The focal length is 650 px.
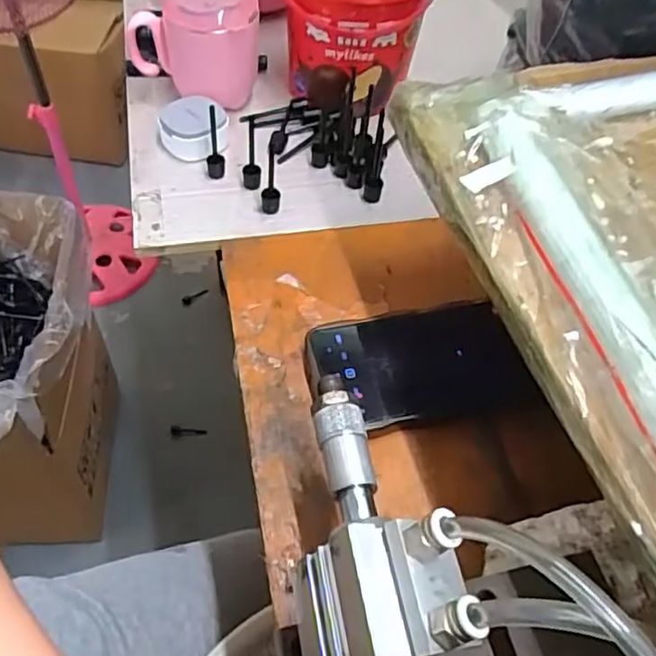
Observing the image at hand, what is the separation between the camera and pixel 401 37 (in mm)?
531

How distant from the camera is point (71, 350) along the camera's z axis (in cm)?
71.8

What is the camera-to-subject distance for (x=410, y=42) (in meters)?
0.542

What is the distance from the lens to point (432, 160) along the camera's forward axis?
34.4 cm

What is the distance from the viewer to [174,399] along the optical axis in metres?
1.221

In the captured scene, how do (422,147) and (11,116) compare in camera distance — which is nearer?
(422,147)

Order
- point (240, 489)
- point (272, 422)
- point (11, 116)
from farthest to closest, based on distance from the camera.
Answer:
point (11, 116), point (240, 489), point (272, 422)

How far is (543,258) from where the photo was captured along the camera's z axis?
0.289 m

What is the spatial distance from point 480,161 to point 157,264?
1148mm

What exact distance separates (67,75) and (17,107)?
0.156 meters

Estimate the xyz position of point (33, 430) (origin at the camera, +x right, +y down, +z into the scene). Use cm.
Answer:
(-34.7, 12.0, 73.5)

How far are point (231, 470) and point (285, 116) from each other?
70.3cm

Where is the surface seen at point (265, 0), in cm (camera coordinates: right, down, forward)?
(-6.6, -33.4, 65.4)

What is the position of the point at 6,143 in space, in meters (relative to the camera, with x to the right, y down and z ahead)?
(-0.826, -0.473, 1.592)

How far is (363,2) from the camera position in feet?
1.602

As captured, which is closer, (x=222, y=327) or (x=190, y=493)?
(x=190, y=493)

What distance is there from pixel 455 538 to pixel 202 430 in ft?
3.169

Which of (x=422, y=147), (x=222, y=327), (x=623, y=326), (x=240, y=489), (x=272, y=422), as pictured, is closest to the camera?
(x=623, y=326)

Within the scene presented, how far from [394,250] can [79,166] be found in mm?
1363

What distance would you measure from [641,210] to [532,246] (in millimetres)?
63

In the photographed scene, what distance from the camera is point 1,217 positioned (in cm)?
87.5

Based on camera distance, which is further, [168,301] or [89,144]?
[89,144]

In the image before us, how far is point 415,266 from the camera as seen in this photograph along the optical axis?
471 millimetres
